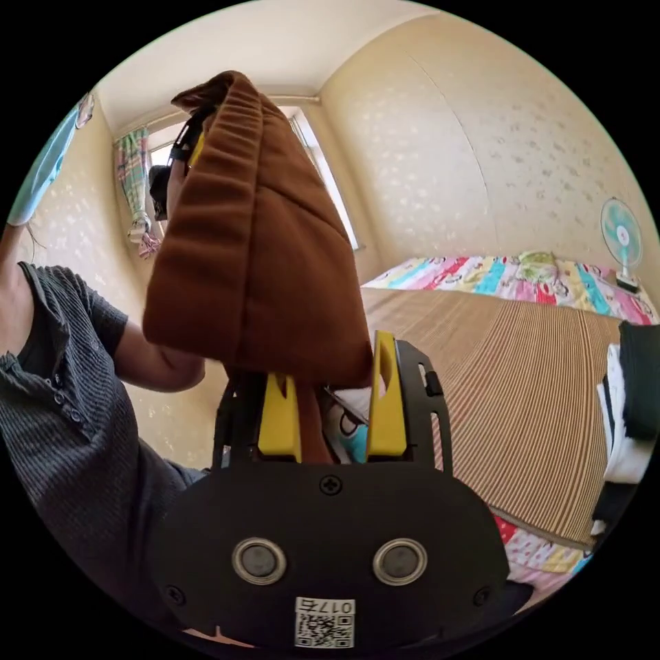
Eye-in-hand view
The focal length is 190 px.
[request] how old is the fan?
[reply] i can't tell how old the fan is from a photo.
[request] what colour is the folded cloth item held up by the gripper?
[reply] brown
[request] Give me the range from the camera to the bright cartoon-print sheet at x=481, y=271. No need to be exact.
[reply] 1083 millimetres
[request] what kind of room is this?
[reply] a bedroom
[request] Under 840 millimetres from the camera, the point at x=454, y=233?
[reply] Nope
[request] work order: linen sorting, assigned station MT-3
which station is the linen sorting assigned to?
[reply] it's assigned to station MT-3.
